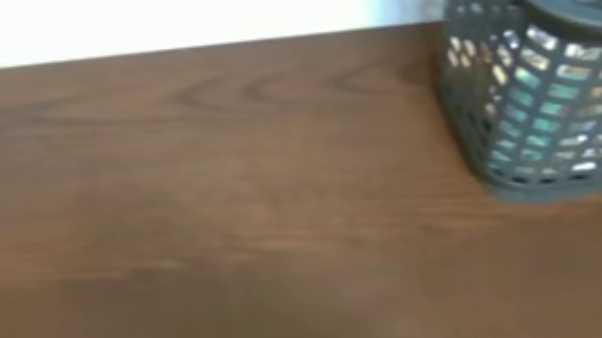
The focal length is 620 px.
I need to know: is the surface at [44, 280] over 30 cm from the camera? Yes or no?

Yes

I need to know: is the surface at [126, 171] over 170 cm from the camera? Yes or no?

No

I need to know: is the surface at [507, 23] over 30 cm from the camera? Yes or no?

Yes

